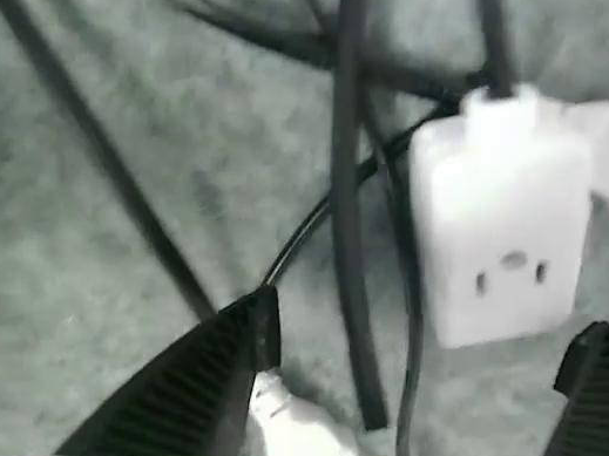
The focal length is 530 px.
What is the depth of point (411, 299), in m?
0.137
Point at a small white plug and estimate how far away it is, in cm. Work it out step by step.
Location: (302, 439)
Endpoints: (263, 441), (329, 414)
Apparent size = √((329 - 263)² + (441 - 414)²) = 71 px
Actual size ≈ 2.0 cm
Depth = focal length × actual size / apparent size = 530 × 2.0 / 71 = 14.9 cm
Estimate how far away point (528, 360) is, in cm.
14.4
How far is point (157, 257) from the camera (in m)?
0.132
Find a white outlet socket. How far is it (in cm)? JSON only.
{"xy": [500, 220], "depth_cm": 11.0}
